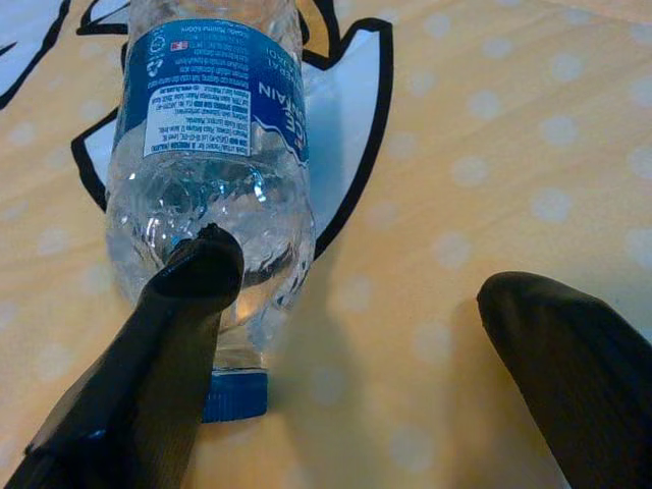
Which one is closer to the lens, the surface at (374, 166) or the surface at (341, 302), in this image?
The surface at (341, 302)
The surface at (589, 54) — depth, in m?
0.146 m
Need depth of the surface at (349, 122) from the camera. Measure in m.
0.149 m
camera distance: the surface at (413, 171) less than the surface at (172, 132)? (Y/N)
N
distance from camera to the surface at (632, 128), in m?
0.129 m
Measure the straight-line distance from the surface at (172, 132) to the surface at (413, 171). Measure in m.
0.074 m
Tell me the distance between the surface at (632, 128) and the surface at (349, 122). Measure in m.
0.089 m
